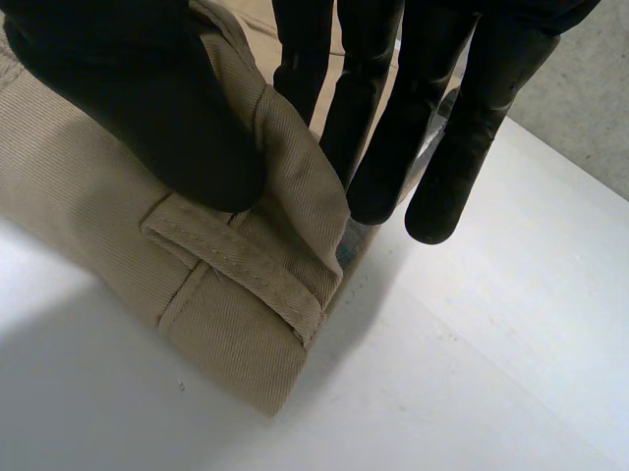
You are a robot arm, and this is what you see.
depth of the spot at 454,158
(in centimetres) Somewhere near 11.7 centimetres.
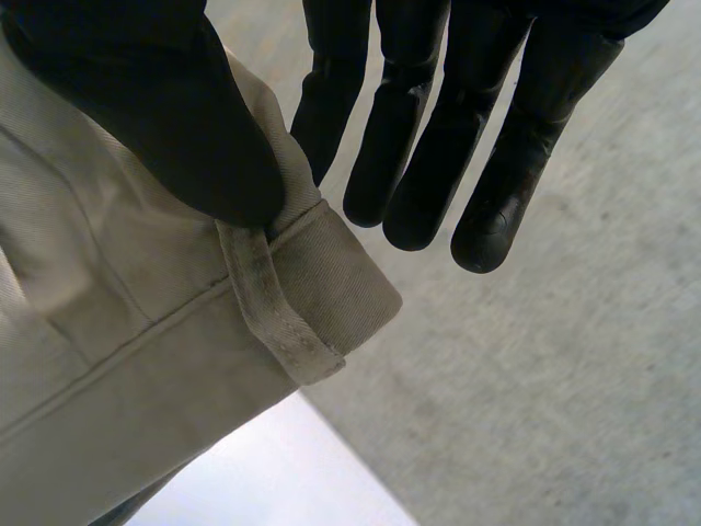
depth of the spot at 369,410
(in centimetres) Somewhere near 78.7 centimetres.
